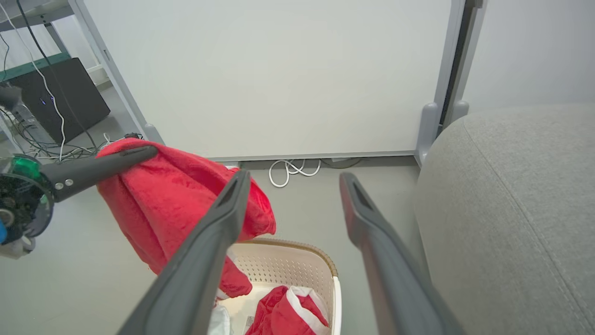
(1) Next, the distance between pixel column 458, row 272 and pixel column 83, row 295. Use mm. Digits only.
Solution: 868
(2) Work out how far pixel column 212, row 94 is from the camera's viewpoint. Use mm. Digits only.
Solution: 730
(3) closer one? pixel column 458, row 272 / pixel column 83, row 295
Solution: pixel column 458, row 272
